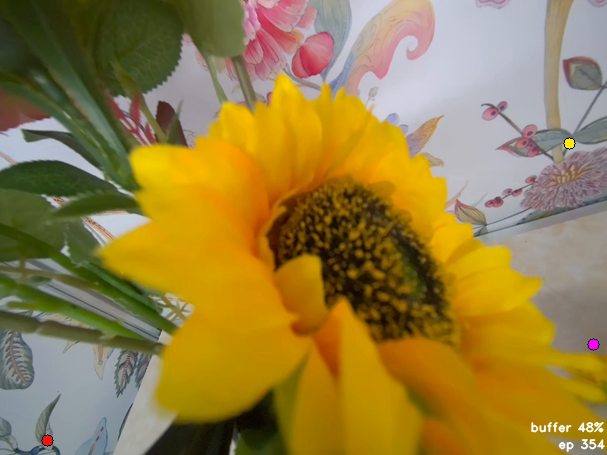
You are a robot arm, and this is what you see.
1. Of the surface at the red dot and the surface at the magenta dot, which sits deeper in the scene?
the surface at the red dot
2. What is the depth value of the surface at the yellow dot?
about 25.8 centimeters
